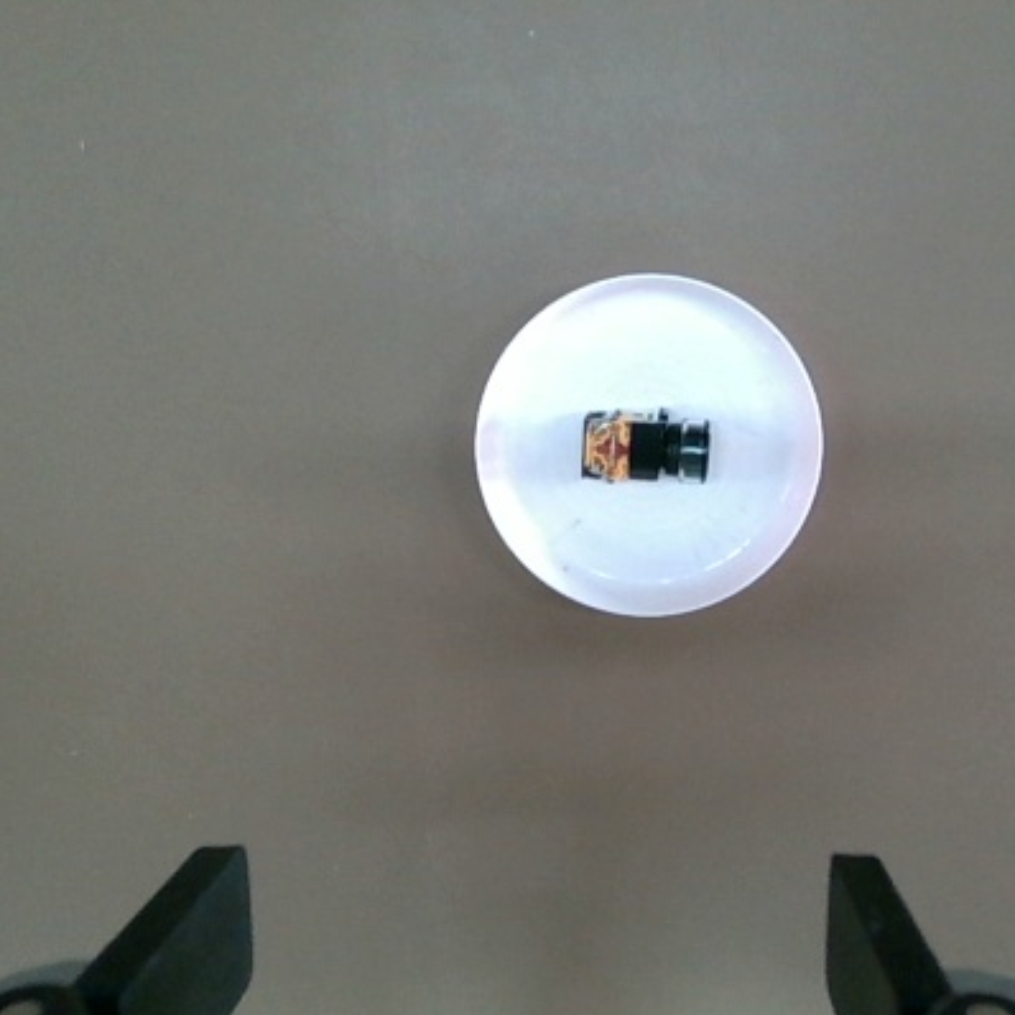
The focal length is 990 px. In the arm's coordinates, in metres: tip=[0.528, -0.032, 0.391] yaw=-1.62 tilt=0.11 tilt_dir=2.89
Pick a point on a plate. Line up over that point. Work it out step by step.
Plate: pixel (557, 541)
Where the gripper would land: (600, 480)
Offset right in the image ≈ -0.026 m
Offset up in the image ≈ -0.038 m
Image right, in the arm's axes = (cos(yaw), sin(yaw)) = (cos(-1.62), sin(-1.62)) = (-0.049, -0.999)
Image up, in the arm's axes = (-sin(yaw), cos(yaw)) = (0.999, -0.049)
Move = offset right × image right + offset up × image up = -0.026 × (-0.049, -0.999) + (-0.038) × (0.999, -0.049) = (-0.037, 0.028) m
Target = tip + move = (0.528, -0.032) + (-0.037, 0.028) = (0.491, -0.004) m
Length of the move = √((-0.037)² + 0.028²) = 0.046 m
Already lined up (within 0.02 m)? 0.046 ≥ 0.02, so no
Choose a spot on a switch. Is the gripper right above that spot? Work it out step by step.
Switch: pixel (641, 450)
Where the gripper would land: (600, 480)
Offset right in the image ≈ 0.021 m
Offset up in the image ≈ 0.017 m
Image right, in the arm's axes = (cos(yaw), sin(yaw)) = (cos(-1.62), sin(-1.62)) = (-0.049, -0.999)
Image up, in the arm's axes = (-sin(yaw), cos(yaw)) = (0.999, -0.049)
Move = offset right × image right + offset up × image up = 0.021 × (-0.049, -0.999) + 0.017 × (0.999, -0.049) = (0.016, -0.022) m
Target = tip + move = (0.528, -0.032) + (0.016, -0.022) = (0.544, -0.054) m
Length of the move = √(0.016² + (-0.022)²) = 0.027 m
Lined up (within 0.02 m)? 0.027 ≥ 0.02, so no
